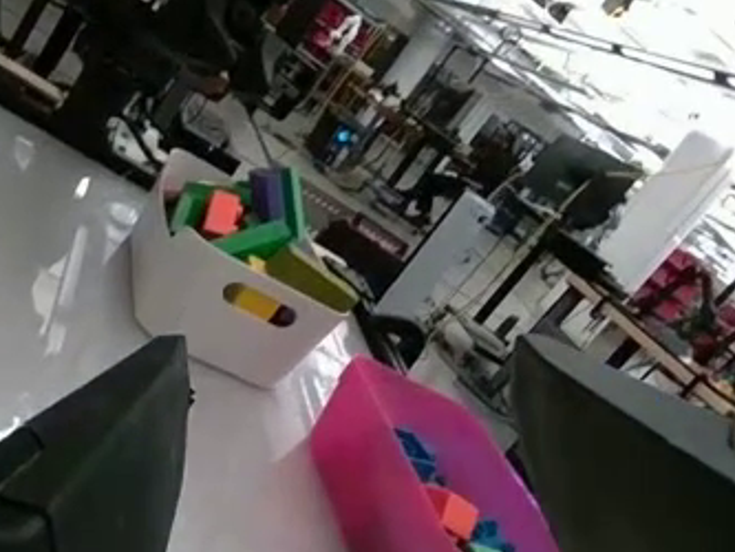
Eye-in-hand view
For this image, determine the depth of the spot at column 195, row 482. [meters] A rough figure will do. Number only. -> 0.38
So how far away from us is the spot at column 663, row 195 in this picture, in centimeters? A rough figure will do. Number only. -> 442
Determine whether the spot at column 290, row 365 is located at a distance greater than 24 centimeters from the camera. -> Yes
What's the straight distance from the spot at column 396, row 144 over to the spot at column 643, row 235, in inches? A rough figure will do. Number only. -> 67
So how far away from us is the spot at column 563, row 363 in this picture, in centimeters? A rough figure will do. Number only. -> 10
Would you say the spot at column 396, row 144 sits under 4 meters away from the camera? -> No
